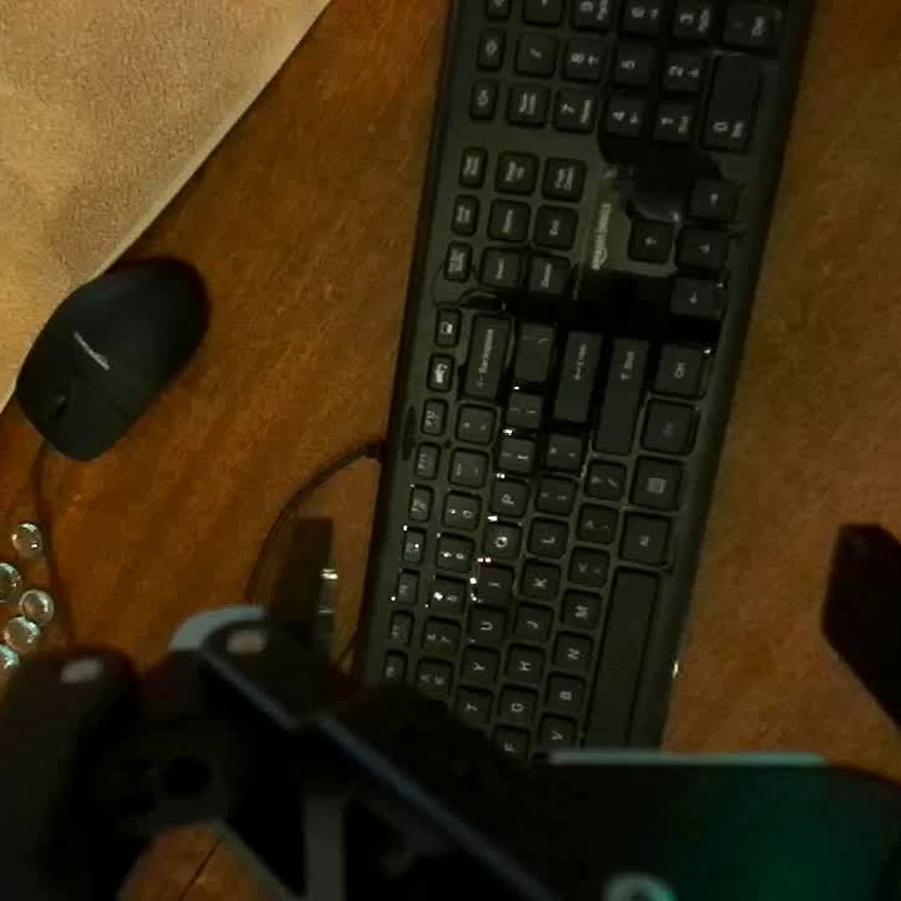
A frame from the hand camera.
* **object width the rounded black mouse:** 6.0 cm
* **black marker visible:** No
